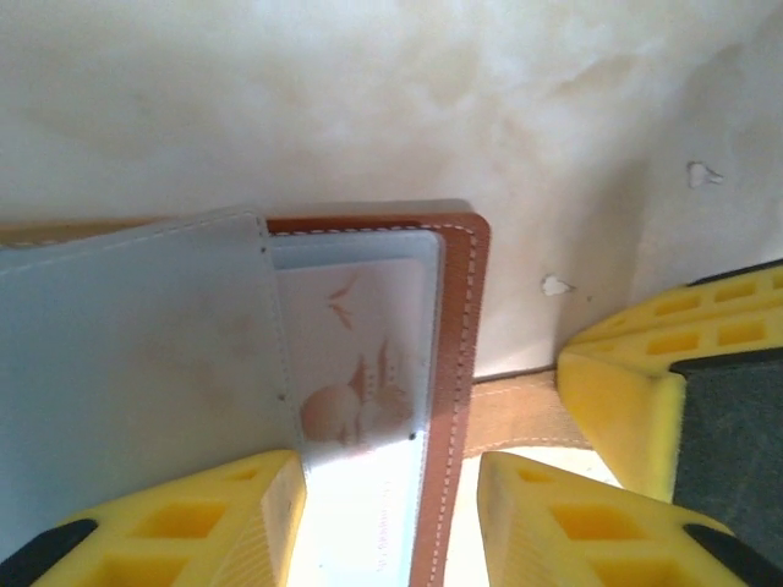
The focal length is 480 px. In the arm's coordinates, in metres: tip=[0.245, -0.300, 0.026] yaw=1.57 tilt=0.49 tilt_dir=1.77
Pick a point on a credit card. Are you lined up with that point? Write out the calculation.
Credit card: pixel (361, 367)
Spot straight below the gripper: (364, 443)
Offset right in the picture ~ 0.000 m
Offset up in the picture ~ 0.019 m
Picture right, in the arm's axes = (cos(yaw), sin(yaw)) = (cos(1.57), sin(1.57)) = (0.001, 1.000)
Picture up, in the arm's axes = (-sin(yaw), cos(yaw)) = (-1.000, 0.001)
Move = offset right * picture right + offset up * picture up = 0.000 * (0.001, 1.000) + 0.019 * (-1.000, 0.001) = (-0.019, 0.000) m
Goal = tip + move = (0.245, -0.300) + (-0.019, 0.000) = (0.226, -0.300) m
Length of the move = sqrt((-0.019)**2 + 0.000**2) = 0.019 m
Lined up (within 0.02 m)? 0.019 < 0.02, so yes
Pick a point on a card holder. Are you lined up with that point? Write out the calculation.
Card holder: pixel (463, 318)
Spot straight below the gripper: (364, 443)
Offset right in the picture ~ 0.023 m
Offset up in the picture ~ 0.025 m
Picture right, in the arm's axes = (cos(yaw), sin(yaw)) = (cos(1.57), sin(1.57)) = (0.001, 1.000)
Picture up, in the arm's axes = (-sin(yaw), cos(yaw)) = (-1.000, 0.001)
Move = offset right * picture right + offset up * picture up = 0.023 * (0.001, 1.000) + 0.025 * (-1.000, 0.001) = (-0.025, 0.023) m
Goal = tip + move = (0.245, -0.300) + (-0.025, 0.023) = (0.220, -0.277) m
Length of the move = sqrt((-0.025)**2 + 0.023**2) = 0.034 m
Lined up (within 0.02 m)? 0.034 >= 0.02, so no
